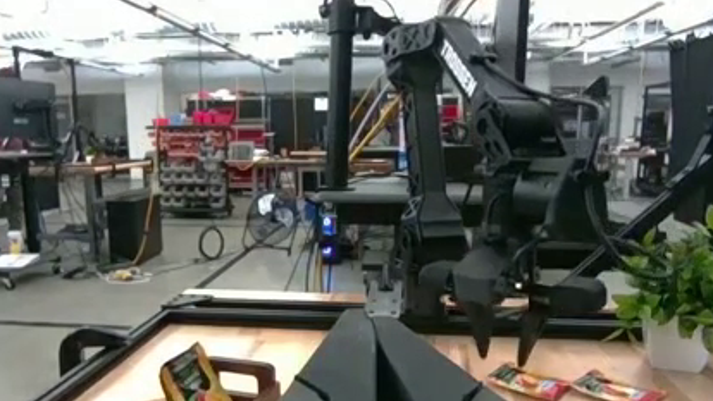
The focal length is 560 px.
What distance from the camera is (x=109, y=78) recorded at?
4715 mm

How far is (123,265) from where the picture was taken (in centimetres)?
378.5

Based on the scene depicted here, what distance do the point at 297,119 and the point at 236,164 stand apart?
0.652 m

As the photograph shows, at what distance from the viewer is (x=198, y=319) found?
2.485ft

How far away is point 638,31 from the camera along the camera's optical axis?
423.8 centimetres

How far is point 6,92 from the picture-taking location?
3.672 metres

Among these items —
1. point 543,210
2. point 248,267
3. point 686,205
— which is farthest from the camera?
point 248,267

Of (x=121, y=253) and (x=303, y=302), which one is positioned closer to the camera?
(x=303, y=302)

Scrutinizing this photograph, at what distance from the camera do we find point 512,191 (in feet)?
1.746

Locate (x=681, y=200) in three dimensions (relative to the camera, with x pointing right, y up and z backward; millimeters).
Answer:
(388, -1, -688)

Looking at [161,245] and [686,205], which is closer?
[686,205]

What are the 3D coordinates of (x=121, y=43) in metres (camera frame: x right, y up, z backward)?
(-1.966, 1.302, -4.634)

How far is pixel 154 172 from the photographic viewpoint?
180.50 inches

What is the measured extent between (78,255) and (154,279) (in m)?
0.800

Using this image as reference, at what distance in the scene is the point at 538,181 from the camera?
0.515 meters

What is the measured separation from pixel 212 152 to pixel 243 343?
13.493ft

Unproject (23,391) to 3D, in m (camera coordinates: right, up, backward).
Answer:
(-1.309, -0.748, -2.059)

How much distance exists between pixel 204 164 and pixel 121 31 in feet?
4.178

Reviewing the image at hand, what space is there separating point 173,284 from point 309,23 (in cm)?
242.9

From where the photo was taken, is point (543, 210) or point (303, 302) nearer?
point (543, 210)

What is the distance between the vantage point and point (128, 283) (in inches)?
132.29

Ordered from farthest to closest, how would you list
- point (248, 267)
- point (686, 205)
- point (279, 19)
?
point (279, 19) > point (248, 267) > point (686, 205)

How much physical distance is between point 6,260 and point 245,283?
5.385 ft
